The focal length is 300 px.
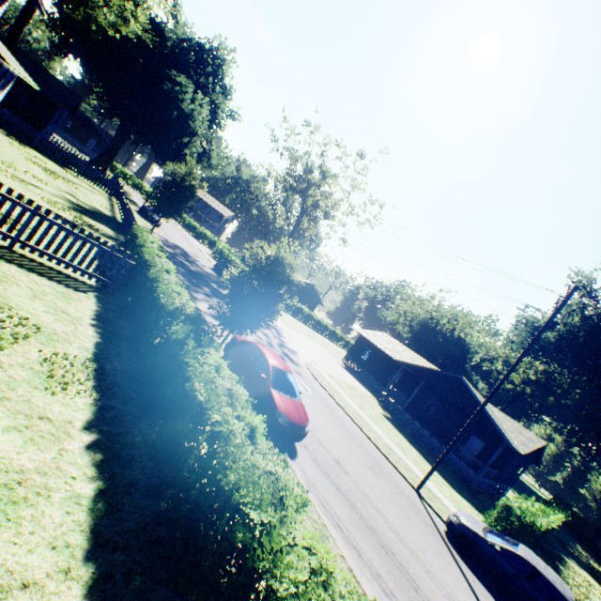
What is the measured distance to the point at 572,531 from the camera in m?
43.2

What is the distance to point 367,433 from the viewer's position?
16.9 m

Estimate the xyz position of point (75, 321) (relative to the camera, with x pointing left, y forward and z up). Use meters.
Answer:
(5.99, 8.00, -0.56)

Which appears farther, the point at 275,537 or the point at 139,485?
the point at 139,485

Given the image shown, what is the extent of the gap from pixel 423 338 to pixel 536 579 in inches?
2106

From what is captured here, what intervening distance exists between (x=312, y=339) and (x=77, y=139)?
7107 cm

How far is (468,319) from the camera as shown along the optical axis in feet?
175

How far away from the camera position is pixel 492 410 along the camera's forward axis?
97.9ft

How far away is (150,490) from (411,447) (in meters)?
21.2

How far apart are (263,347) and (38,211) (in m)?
8.30

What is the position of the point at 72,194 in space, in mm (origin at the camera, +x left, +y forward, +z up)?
(15961, 21062, 7405)

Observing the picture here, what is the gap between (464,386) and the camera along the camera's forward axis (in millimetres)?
25781

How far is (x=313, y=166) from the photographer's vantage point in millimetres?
39969

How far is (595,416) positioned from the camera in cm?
4469

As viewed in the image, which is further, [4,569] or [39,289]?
[39,289]

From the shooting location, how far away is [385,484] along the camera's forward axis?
1236cm

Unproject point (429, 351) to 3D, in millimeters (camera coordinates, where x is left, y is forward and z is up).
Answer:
(-25607, 59594, -10150)

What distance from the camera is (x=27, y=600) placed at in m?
3.12

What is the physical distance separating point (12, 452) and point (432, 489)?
1762 centimetres

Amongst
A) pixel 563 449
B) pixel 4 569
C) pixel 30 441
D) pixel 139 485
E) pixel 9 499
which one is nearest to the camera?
pixel 4 569

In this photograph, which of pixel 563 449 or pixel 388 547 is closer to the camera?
pixel 388 547

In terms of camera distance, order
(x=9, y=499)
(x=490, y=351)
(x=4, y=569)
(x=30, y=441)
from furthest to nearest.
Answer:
1. (x=490, y=351)
2. (x=30, y=441)
3. (x=9, y=499)
4. (x=4, y=569)

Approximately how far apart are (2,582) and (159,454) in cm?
248
